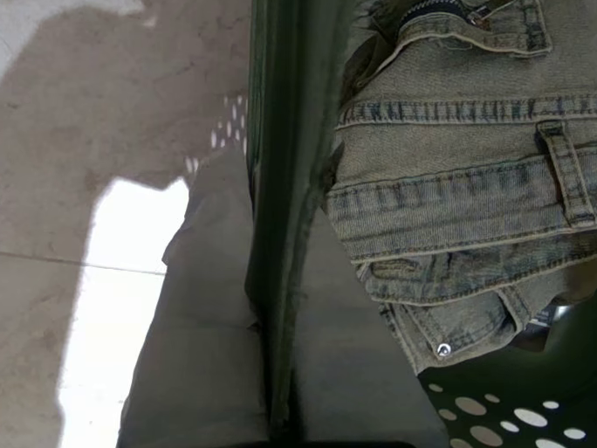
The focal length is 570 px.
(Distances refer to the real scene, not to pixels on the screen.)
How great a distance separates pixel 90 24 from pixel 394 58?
0.33m

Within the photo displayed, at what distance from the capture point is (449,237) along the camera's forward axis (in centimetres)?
30.3

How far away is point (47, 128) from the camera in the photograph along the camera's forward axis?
1.679ft

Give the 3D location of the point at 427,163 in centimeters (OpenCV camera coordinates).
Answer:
(6.3, -3.1, 30.4)

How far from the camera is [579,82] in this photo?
1.005ft

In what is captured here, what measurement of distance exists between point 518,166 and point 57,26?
0.42 m

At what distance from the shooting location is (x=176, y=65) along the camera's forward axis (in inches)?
20.81

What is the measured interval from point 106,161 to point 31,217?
9.2 centimetres

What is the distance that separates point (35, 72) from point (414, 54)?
1.205 feet

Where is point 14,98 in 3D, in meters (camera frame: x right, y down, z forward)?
(-0.272, -0.121, 0.500)

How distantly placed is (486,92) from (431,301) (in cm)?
11.2

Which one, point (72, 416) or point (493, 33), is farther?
point (72, 416)

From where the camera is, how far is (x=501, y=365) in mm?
380

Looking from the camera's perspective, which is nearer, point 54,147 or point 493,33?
point 493,33

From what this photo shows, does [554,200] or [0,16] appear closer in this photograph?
[554,200]

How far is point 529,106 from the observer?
0.31 meters

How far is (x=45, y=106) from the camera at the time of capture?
508mm

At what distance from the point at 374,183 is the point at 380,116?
0.04 m

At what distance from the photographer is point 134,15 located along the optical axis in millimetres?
513

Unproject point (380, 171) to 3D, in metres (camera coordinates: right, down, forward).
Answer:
(0.040, -0.028, 0.302)

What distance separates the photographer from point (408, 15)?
319 mm
